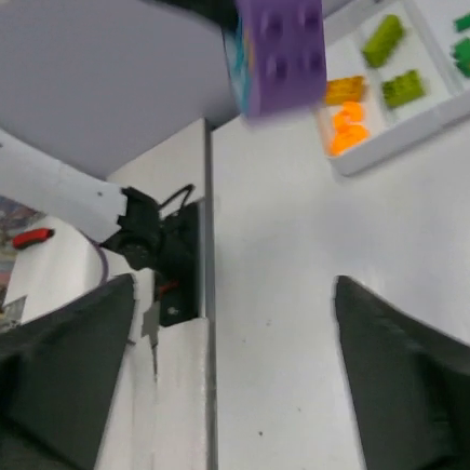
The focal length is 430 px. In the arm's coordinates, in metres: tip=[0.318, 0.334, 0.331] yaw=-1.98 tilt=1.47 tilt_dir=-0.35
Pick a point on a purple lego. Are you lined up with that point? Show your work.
Purple lego: at (277, 59)
Going straight down, the gripper lands at: (446, 415)
Offset right in the image ≈ 0.031 m (measured in the arm's xy plane; from this camera angle, the point appears left of the landing spot)
Offset up in the image ≈ 0.083 m
Image right, in the arm's axes = (cos(yaw), sin(yaw)) = (cos(-1.98), sin(-1.98)) = (-0.398, -0.917)
Image up, in the arm's axes = (-sin(yaw), cos(yaw)) = (0.917, -0.398)
Move = offset right · image right + offset up · image up = 0.031 · (-0.398, -0.917) + 0.083 · (0.917, -0.398) = (0.064, -0.061) m
New position = tip + move = (0.318, 0.334) + (0.064, -0.061) = (0.382, 0.273) m
Distance to move = √(0.064² + (-0.061)²) = 0.088 m
Lined up (within 0.02 m)? 0.088 ≥ 0.02, so no
